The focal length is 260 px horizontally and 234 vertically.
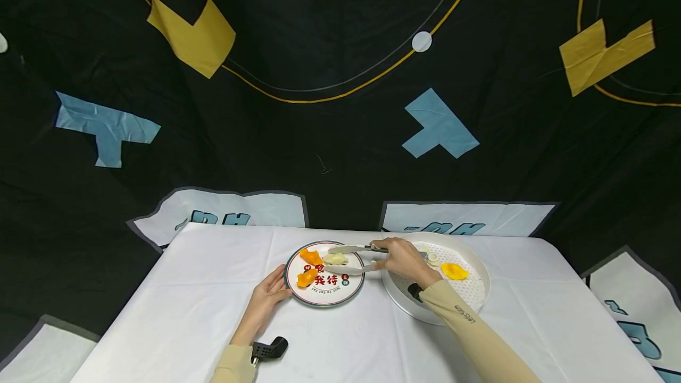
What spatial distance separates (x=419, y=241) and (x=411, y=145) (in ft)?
1.017

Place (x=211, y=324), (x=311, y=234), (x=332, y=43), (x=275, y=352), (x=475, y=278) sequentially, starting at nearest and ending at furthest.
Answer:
(x=332, y=43), (x=275, y=352), (x=211, y=324), (x=475, y=278), (x=311, y=234)

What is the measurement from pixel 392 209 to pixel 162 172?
51.3cm

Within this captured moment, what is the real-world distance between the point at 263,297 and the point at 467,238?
1.741 ft

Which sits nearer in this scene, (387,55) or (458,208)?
(387,55)

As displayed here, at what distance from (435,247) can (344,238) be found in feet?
0.766

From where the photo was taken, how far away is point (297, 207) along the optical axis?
0.645 m

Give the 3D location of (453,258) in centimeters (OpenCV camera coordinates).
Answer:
(26.2, 18.7, 64.0)

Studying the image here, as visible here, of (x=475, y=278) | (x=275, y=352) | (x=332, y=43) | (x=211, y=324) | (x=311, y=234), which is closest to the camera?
(x=332, y=43)

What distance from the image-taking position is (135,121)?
46.2 cm

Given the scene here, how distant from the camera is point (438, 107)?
43.8cm

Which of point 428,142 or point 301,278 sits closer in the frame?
point 428,142

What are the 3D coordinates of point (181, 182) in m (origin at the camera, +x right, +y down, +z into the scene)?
(-0.372, -0.021, 0.579)

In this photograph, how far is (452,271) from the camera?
23.49 inches

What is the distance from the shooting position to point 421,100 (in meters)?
0.431

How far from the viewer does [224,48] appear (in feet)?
1.302

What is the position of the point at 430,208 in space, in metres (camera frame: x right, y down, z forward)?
(0.201, 0.048, 0.630)

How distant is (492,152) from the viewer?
511mm

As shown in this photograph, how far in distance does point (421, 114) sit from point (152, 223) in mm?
626

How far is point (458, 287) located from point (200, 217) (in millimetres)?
667

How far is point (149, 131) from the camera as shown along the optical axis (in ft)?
1.567

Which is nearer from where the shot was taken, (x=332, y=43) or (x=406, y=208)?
(x=332, y=43)

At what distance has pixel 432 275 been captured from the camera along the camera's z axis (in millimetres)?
454
